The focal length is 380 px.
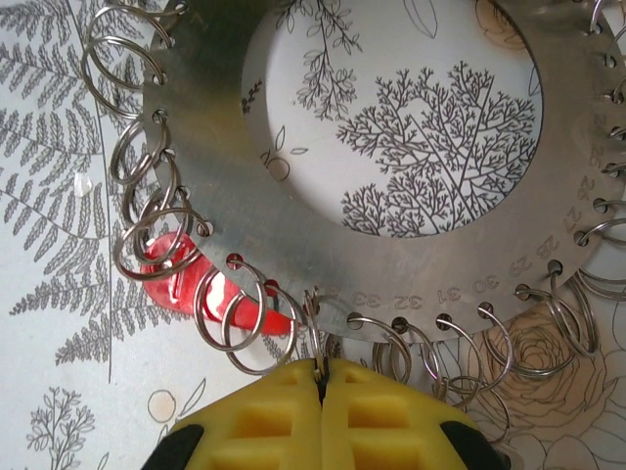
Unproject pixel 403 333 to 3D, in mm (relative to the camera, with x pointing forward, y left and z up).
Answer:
(102, -23, -26)

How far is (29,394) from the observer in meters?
0.105

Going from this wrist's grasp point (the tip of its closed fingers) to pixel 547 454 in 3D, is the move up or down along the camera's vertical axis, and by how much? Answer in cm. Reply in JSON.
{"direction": "down", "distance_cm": 2.4}

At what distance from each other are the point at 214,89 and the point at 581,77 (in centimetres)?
11.1

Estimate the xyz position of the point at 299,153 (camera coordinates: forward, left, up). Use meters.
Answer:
(0.113, 0.005, 0.024)

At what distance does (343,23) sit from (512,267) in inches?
3.49

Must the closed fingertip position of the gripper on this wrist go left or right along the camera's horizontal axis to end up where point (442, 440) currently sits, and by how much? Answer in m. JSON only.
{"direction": "right", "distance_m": 0.019}

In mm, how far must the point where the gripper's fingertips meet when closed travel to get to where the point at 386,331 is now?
22

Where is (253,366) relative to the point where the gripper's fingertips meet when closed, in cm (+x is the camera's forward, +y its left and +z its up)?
(1.2, 1.8, -0.1)

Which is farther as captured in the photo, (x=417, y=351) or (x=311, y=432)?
(x=417, y=351)

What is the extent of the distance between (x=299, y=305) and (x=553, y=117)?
9.3 cm

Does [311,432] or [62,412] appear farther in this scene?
[62,412]

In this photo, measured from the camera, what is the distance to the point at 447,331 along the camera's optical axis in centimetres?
10.2

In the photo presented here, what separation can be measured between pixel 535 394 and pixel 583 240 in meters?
0.045

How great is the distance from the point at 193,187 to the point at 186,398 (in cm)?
5.9

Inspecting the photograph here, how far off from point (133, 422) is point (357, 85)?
11.6 cm

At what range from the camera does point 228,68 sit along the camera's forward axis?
11.5 cm

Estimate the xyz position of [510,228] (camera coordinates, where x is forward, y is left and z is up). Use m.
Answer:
(0.107, -0.055, 0.002)

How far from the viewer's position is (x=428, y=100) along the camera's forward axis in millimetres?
115

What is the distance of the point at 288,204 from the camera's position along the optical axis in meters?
0.108

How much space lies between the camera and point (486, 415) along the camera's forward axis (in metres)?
0.103

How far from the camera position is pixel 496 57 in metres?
0.116

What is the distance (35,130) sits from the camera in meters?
0.114

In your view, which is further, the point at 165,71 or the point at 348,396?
the point at 165,71

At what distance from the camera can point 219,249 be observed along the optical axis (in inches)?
4.17
